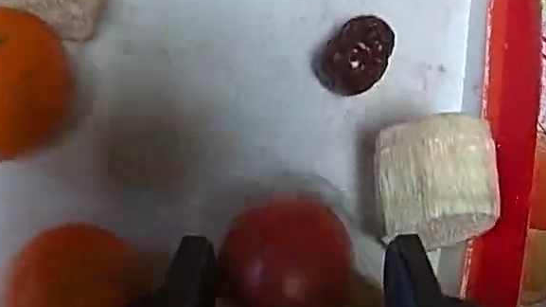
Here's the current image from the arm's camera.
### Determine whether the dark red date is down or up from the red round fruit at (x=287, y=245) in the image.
Up.

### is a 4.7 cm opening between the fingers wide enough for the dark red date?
Yes.

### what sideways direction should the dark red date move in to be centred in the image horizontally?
Left.

